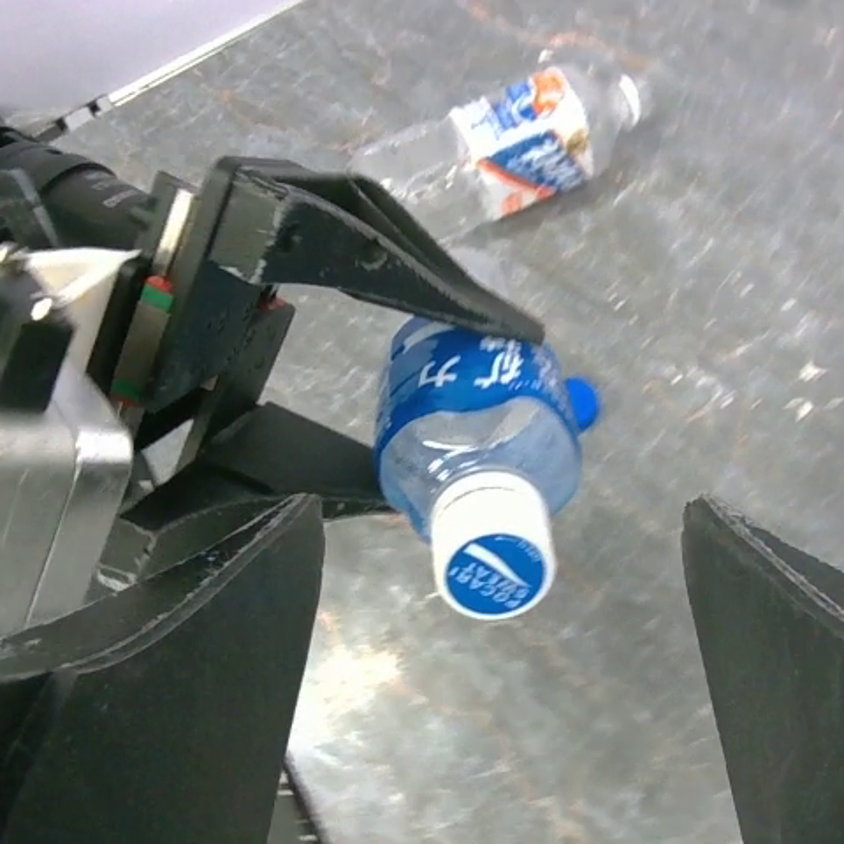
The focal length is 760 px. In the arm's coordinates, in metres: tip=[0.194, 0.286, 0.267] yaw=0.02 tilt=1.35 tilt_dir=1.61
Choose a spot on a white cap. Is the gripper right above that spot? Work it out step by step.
White cap: at (489, 514)
Going straight down, the gripper lands at: (519, 561)
Offset right in the image ≈ -0.007 m
Offset up in the image ≈ 0.011 m
Image right, in the arm's axes = (cos(yaw), sin(yaw)) = (cos(0.02), sin(0.02)) = (1.000, 0.020)
Image up, in the arm's axes = (-sin(yaw), cos(yaw)) = (-0.020, 1.000)
Move = offset right · image right + offset up · image up = -0.007 · (1.000, 0.020) + 0.011 · (-0.020, 1.000) = (-0.007, 0.011) m
Goal = tip + move = (0.194, 0.286) + (-0.007, 0.011) = (0.187, 0.297) m
Length of the move = √((-0.007)² + 0.011²) = 0.013 m
Lined up (within 0.02 m)? 0.013 < 0.02, so yes
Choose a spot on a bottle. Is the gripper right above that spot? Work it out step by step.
Bottle: at (473, 431)
Going straight down, the gripper lands at: (519, 561)
Offset right in the image ≈ -0.013 m
Offset up in the image ≈ 0.041 m
Image right, in the arm's axes = (cos(yaw), sin(yaw)) = (cos(0.02), sin(0.02)) = (1.000, 0.020)
Image up, in the arm's axes = (-sin(yaw), cos(yaw)) = (-0.020, 1.000)
Move = offset right · image right + offset up · image up = -0.013 · (1.000, 0.020) + 0.041 · (-0.020, 1.000) = (-0.014, 0.041) m
Goal = tip + move = (0.194, 0.286) + (-0.014, 0.041) = (0.180, 0.327) m
Length of the move = √((-0.014)² + 0.041²) = 0.043 m
Lined up (within 0.02 m)? 0.043 ≥ 0.02, so no
